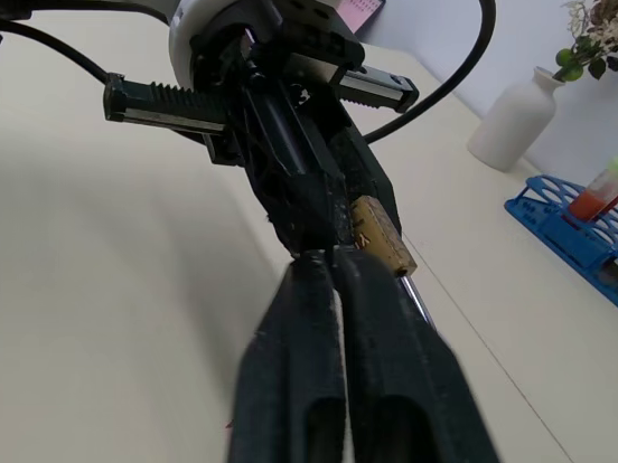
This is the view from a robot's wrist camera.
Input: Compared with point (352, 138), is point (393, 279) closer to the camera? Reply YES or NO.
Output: YES
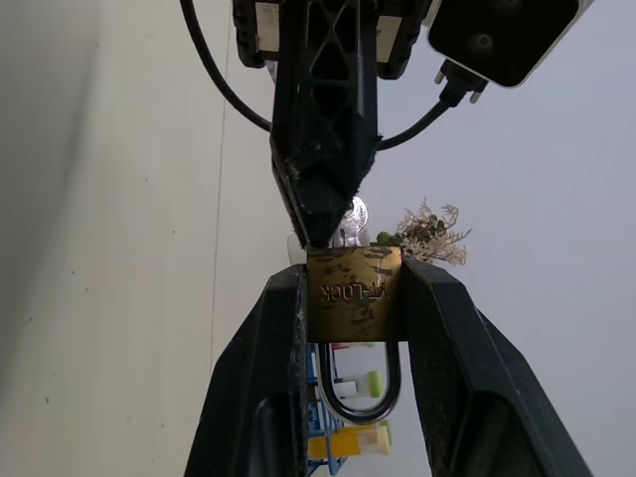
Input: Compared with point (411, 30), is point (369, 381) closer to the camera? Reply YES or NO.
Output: NO
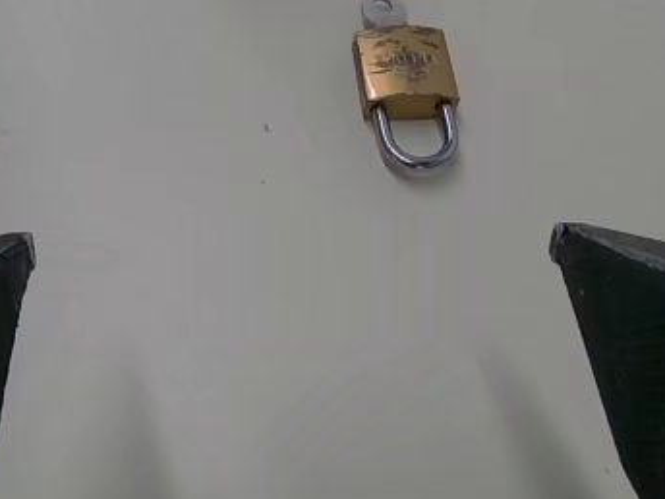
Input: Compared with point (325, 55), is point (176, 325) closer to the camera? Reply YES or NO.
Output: YES
